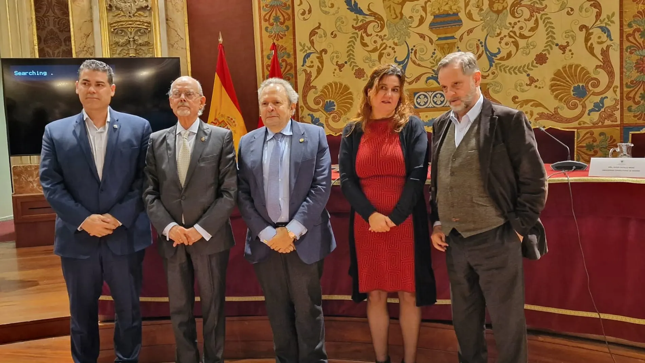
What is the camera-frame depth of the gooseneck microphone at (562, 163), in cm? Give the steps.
Edges: (539, 127), (579, 170)
True size across the line of sight ≈ 31.3 cm
Apparent size = sqrt((579 - 539)^2 + (170 - 127)^2) = 59 px
Focal length ≈ 460 px
Depth = focal length * true size / apparent size = 460 * 31.3 / 59 = 244.0 cm
